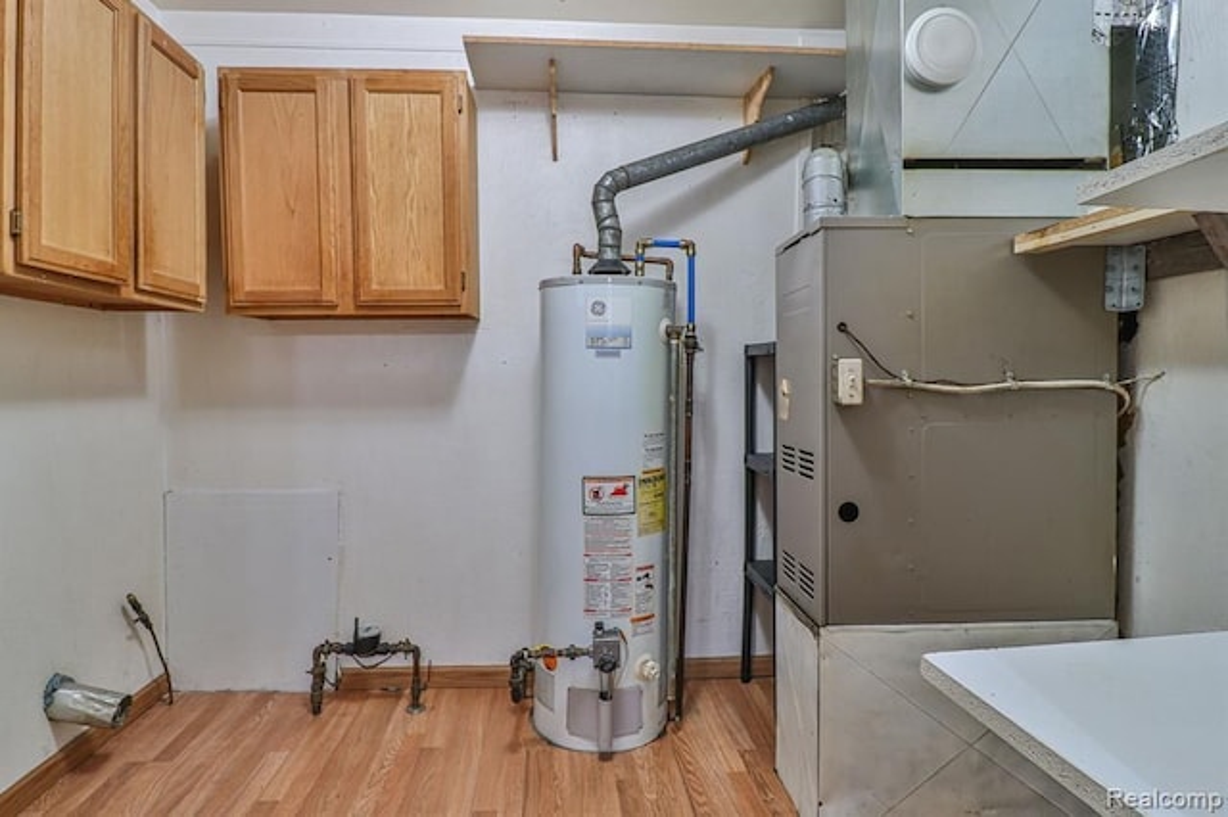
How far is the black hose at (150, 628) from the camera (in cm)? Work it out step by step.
Edge pixels: (129, 593), (174, 702)
Real span ≈ 40.8 cm
Apparent span = √((174 − 129)² + (702 − 593)²) = 118 px
Focal length ≈ 690 px
Distance from the camera = focal length × real span / apparent span = 690 × 40.8 / 118 = 238.6 cm
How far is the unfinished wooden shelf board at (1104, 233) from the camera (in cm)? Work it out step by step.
Edge pixels: (1014, 237), (1193, 218)
Real span ≈ 38.1 cm
Apparent span = √((1193 − 1014)² + (237 − 218)²) = 180 px
Distance from the camera = focal length × real span / apparent span = 690 × 38.1 / 180 = 146.1 cm
